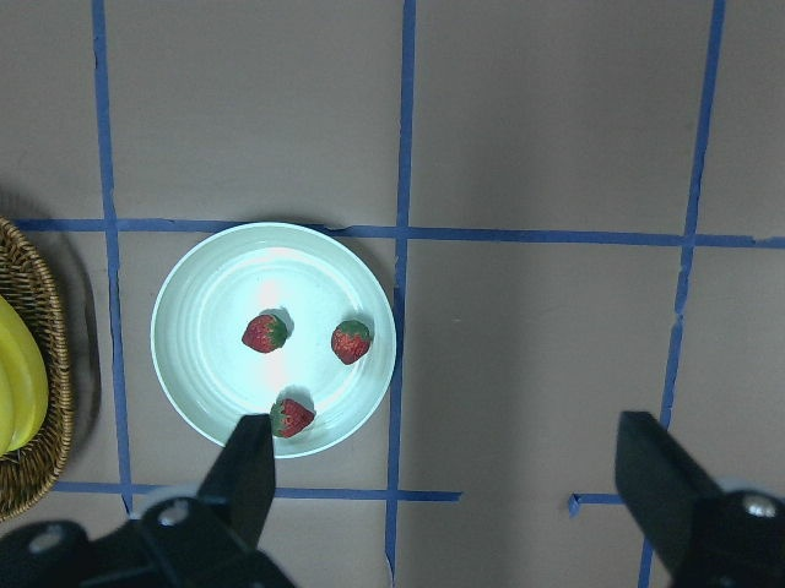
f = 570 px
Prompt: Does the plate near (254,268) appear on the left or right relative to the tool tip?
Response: left

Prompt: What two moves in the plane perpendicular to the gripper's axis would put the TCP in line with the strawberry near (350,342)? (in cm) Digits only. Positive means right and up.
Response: (-5.9, -6.2)

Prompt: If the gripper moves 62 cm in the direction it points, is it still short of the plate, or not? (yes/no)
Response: no

